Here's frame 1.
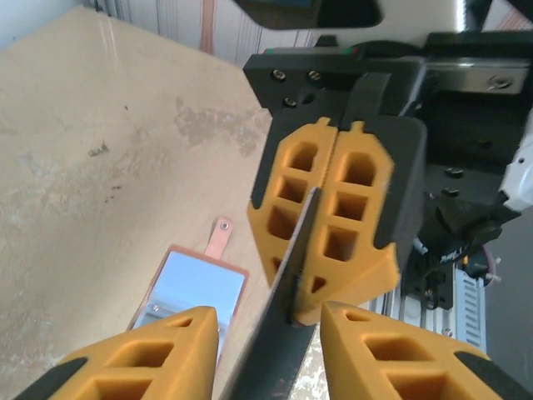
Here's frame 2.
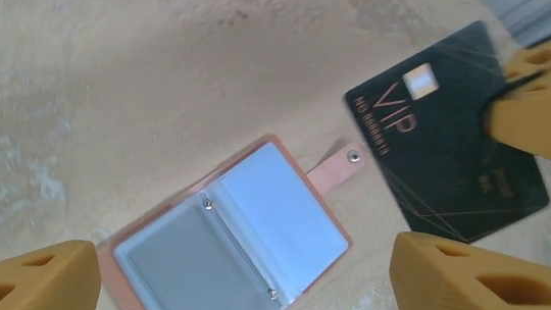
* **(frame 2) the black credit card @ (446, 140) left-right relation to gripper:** Right
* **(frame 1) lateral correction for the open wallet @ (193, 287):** Left
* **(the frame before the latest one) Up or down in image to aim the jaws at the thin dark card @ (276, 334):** Down
